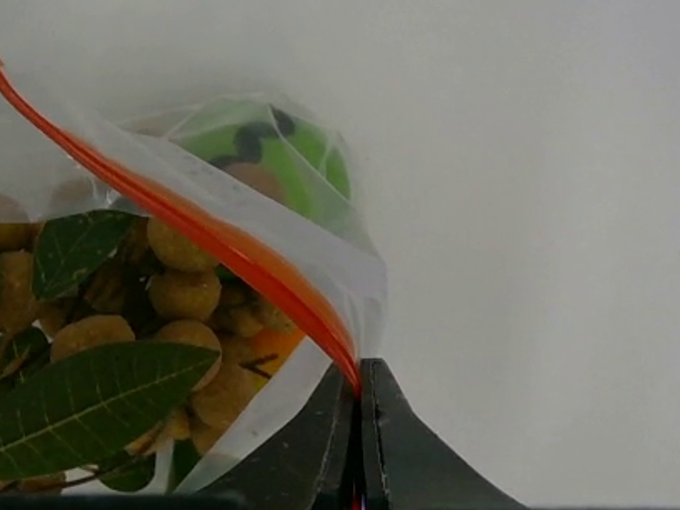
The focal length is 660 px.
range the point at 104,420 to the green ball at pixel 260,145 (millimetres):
181
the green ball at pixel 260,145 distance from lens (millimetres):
333
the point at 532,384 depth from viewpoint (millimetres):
403
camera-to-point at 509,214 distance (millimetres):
400
